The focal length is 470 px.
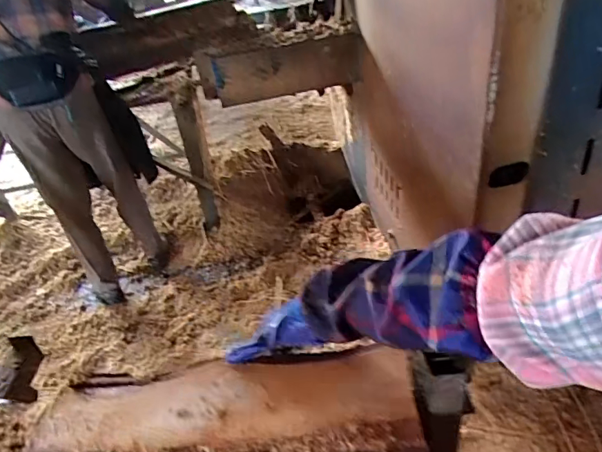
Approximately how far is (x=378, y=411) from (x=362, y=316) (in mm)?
105

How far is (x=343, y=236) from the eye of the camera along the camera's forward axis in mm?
2218

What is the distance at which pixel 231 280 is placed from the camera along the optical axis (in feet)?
6.991

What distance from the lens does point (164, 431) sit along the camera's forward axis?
0.524 metres

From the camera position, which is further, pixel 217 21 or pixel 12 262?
pixel 12 262

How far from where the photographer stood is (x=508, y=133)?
3.308ft

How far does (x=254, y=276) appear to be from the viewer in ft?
6.874

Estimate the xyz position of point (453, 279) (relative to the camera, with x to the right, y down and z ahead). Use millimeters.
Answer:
(126, 44, 386)

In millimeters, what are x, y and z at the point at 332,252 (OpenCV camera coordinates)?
(143, 121, 2150)

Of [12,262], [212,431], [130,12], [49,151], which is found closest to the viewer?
[212,431]

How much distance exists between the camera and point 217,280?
2141 mm

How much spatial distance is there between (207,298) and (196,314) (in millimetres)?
95

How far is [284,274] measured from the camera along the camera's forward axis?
6.797 ft

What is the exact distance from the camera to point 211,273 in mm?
2180

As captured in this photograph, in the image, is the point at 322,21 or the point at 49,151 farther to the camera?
the point at 322,21

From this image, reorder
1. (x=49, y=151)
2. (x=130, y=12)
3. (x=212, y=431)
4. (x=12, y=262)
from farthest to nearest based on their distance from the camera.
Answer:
(x=12, y=262) > (x=130, y=12) > (x=49, y=151) > (x=212, y=431)

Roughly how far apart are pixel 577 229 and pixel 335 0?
2.642 metres

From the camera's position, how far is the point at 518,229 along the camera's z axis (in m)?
0.350

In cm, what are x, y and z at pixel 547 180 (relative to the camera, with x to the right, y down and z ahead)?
(58.3, -10.9, 110.6)

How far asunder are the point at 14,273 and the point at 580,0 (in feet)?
8.493

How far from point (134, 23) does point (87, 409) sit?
74.47 inches

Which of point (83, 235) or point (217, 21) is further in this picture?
point (217, 21)

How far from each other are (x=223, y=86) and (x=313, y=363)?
1.629 m
